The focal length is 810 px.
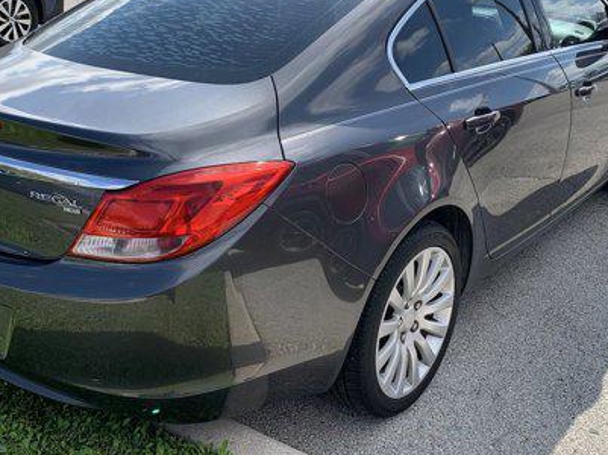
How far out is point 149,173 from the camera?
2151 millimetres

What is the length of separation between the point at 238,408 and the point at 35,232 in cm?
79

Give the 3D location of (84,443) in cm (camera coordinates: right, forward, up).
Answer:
(-71, 265, -70)

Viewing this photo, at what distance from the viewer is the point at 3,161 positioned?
2292 mm

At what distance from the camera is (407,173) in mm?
2683

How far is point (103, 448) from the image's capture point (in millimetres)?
2635

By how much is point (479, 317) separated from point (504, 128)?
95 cm

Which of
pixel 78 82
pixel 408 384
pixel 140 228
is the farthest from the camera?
pixel 408 384

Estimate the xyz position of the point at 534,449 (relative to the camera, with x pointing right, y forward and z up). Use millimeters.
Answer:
(794, 2877, -764)

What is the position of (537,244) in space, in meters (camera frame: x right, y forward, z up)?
(1.28, 4.49, -0.09)

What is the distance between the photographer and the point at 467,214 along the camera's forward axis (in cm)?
307

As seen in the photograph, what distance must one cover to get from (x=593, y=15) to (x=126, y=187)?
10.2 feet

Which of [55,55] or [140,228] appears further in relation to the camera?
[55,55]

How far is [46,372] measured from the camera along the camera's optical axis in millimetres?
2343

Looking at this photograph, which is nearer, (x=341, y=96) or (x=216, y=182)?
(x=216, y=182)

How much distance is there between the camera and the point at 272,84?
97.7 inches

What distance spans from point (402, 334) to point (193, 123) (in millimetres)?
1138

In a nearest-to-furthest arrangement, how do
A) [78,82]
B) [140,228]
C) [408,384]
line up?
1. [140,228]
2. [78,82]
3. [408,384]

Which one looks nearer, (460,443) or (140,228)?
(140,228)

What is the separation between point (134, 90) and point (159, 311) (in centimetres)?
73

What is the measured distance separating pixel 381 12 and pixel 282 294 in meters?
1.10

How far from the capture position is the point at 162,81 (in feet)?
8.31

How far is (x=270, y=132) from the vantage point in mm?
2351
